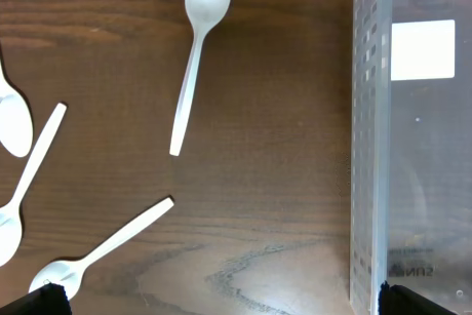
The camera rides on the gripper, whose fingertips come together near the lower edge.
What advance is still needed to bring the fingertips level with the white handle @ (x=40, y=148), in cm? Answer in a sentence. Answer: The white handle @ (x=40, y=148) lies ahead of the gripper tips, along the gripper axis, by 21.1 cm.
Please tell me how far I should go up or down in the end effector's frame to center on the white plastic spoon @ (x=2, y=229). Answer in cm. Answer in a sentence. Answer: For the arm to point straight at the white plastic spoon @ (x=2, y=229), its up/down shift in the end effector's frame is 9.9 cm down.
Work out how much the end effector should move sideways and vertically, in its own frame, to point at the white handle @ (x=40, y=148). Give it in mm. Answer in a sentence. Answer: The alignment correction needed for the white handle @ (x=40, y=148) in the end effector's frame is 161 mm left and 29 mm down.
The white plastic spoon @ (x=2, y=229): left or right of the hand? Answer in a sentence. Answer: To grasp the white plastic spoon @ (x=2, y=229), the jaws have to slide left.
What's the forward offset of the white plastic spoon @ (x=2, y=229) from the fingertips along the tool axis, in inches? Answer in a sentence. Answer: The gripper's remaining advance to be level with the white plastic spoon @ (x=2, y=229) is 7.3 in.
